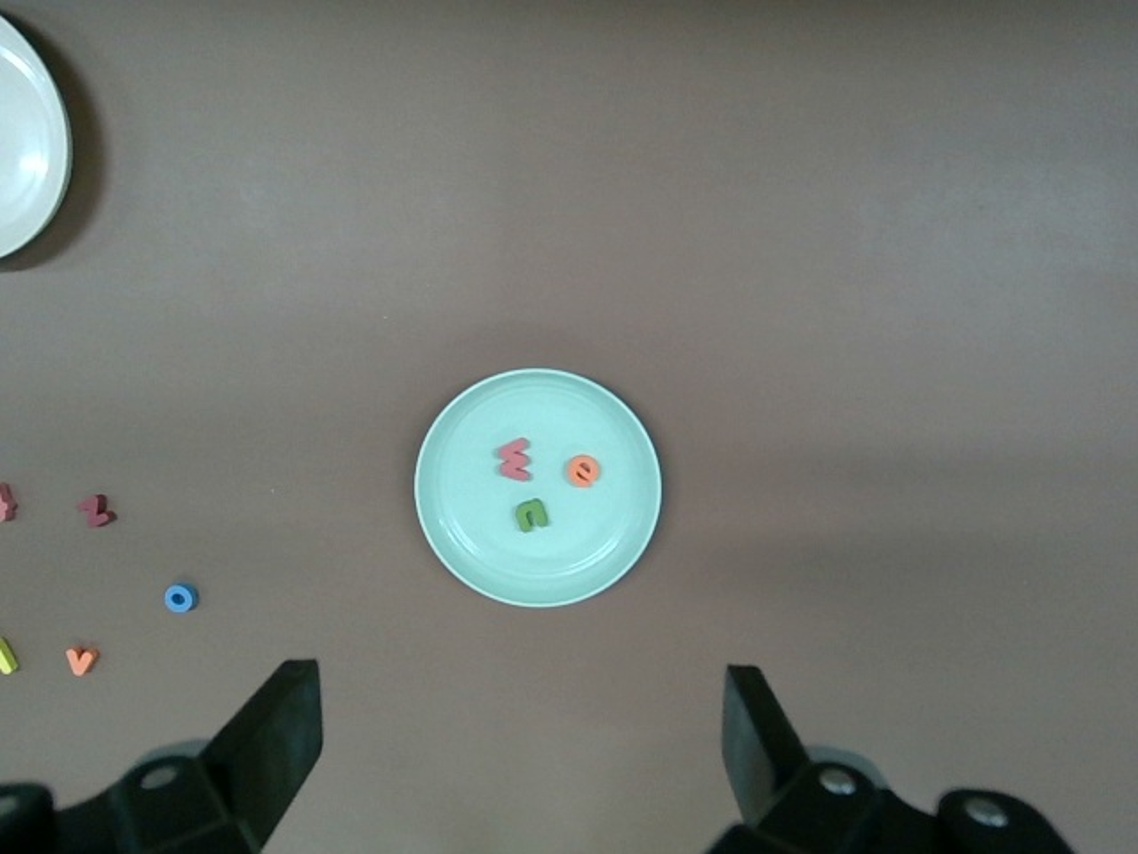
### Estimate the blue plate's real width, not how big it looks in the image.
7.8 inches.

